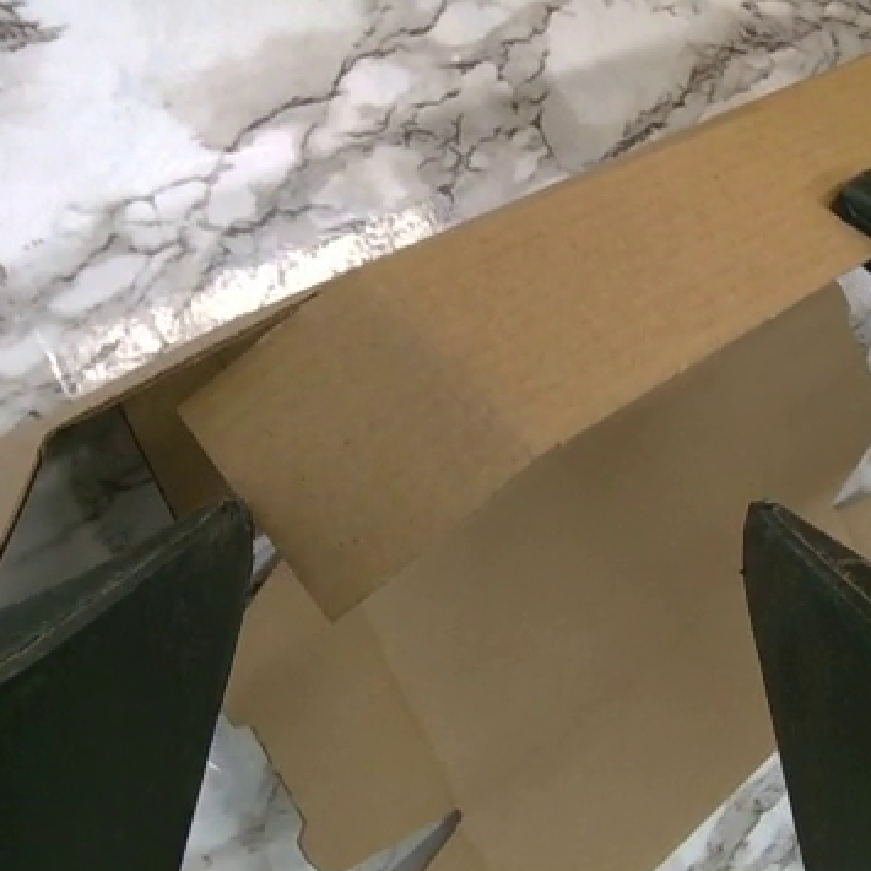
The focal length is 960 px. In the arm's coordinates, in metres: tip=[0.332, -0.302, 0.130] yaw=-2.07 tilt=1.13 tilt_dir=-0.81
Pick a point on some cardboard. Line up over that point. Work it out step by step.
Cardboard: at (504, 440)
Where the gripper would land: (267, 539)
Offset right in the image: about -0.002 m
Offset up in the image: about 0.012 m
Image right, in the arm's axes = (cos(yaw), sin(yaw)) = (cos(-2.07), sin(-2.07)) = (-0.479, -0.878)
Image up, in the arm's axes = (-sin(yaw), cos(yaw)) = (0.878, -0.479)
Move = offset right * image right + offset up * image up = -0.002 * (-0.479, -0.878) + 0.012 * (0.878, -0.479) = (0.011, -0.004) m
Goal = tip + move = (0.332, -0.302) + (0.011, -0.004) = (0.343, -0.306) m
Distance to move = sqrt(0.011^2 + (-0.004)^2) = 0.012 m
Lined up already (within 0.02 m)? 0.012 < 0.02, so yes
